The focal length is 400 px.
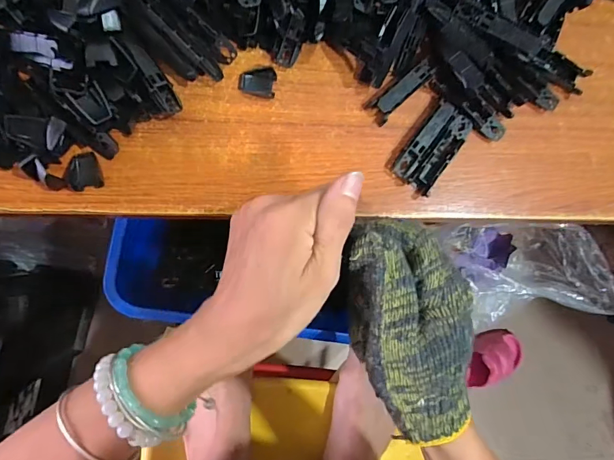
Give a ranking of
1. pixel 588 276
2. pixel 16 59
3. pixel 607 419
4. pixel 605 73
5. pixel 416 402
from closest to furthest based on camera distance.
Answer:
pixel 416 402, pixel 16 59, pixel 605 73, pixel 588 276, pixel 607 419

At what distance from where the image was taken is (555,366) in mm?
948

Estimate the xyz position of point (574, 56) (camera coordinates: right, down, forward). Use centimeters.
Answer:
(20.8, -13.5, 31.0)

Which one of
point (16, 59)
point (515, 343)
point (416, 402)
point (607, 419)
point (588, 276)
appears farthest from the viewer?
point (607, 419)

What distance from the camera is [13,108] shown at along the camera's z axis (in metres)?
0.24

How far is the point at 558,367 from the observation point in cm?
94.6

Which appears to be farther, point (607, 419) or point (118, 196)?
point (607, 419)

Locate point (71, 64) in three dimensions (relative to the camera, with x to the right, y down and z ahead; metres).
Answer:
(-0.138, -0.097, 0.235)

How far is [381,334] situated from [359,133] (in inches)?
5.67

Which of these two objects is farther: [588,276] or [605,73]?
[588,276]

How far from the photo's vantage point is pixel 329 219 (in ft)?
0.66

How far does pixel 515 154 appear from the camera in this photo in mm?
296

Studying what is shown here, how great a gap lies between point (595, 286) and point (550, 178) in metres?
0.56

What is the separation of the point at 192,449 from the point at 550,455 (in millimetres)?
1012

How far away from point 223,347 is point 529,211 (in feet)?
0.78

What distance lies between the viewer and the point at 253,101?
275 millimetres

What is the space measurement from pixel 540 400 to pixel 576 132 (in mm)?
924

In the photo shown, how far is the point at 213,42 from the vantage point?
10.21 inches

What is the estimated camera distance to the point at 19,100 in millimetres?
241

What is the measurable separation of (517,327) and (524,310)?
52 mm

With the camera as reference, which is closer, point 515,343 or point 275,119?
point 275,119

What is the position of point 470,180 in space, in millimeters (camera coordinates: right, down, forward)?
(120, -36, 293)

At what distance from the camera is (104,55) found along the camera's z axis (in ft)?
0.79
